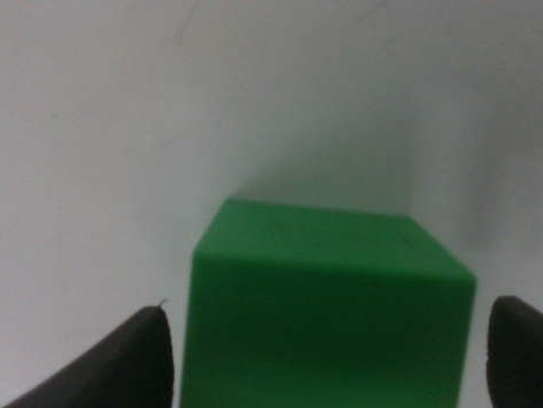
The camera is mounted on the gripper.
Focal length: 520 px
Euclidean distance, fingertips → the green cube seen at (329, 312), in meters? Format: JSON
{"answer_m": 0.021}
